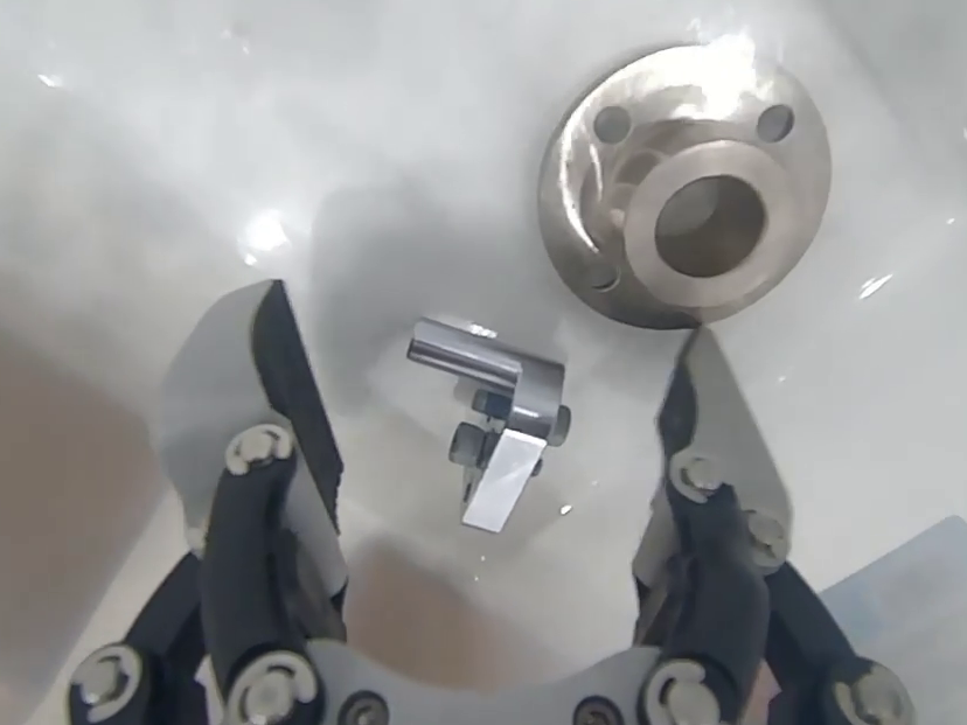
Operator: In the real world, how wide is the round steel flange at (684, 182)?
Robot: Approx. 5.8 centimetres.
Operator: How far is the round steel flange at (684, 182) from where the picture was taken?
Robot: Approx. 10.7 centimetres.
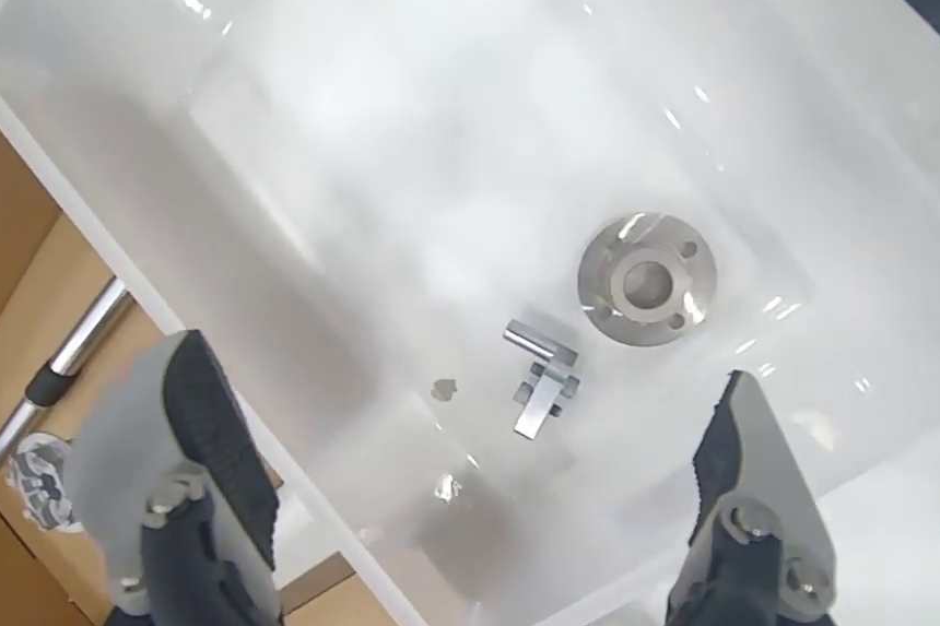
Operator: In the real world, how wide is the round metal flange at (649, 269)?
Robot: Approx. 5.6 centimetres.
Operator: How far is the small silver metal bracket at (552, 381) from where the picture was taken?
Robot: Approx. 24.0 centimetres.
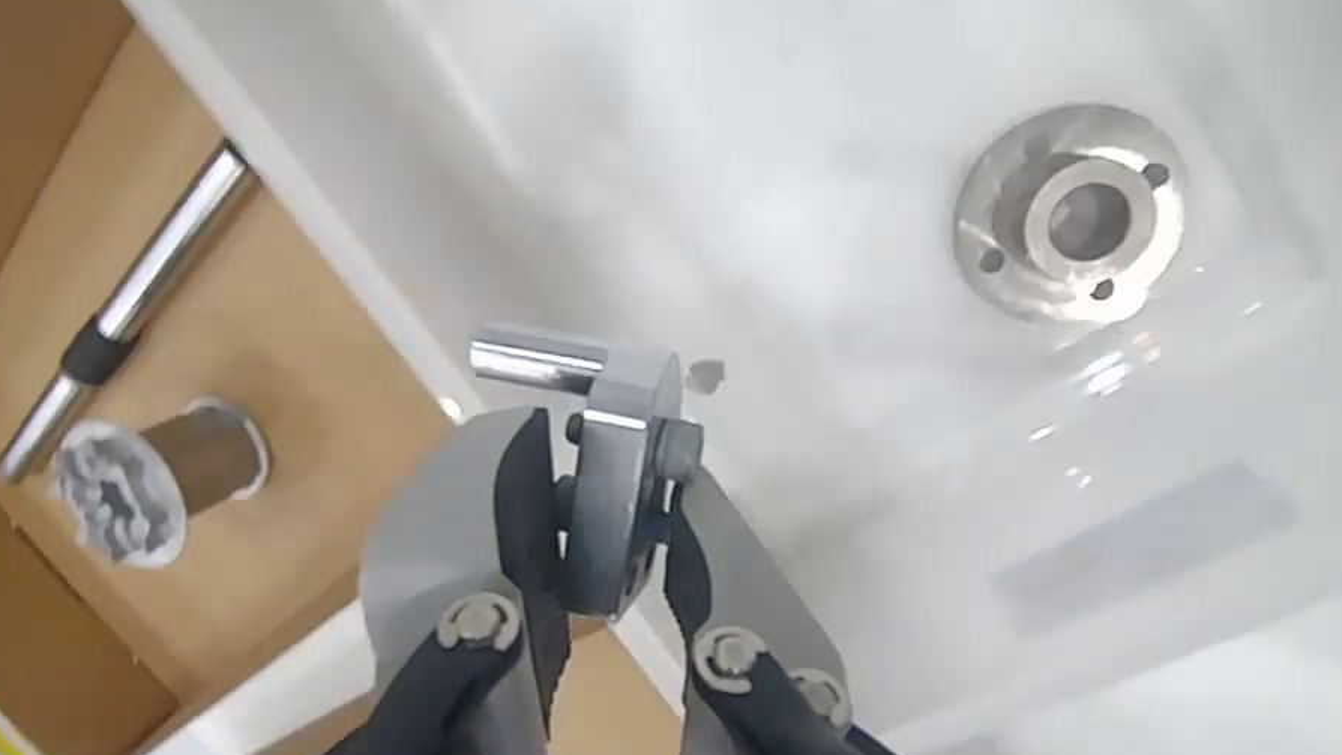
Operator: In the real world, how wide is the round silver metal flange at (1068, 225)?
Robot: Approx. 5.8 centimetres.
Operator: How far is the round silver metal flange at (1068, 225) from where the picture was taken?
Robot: Approx. 18.8 centimetres.
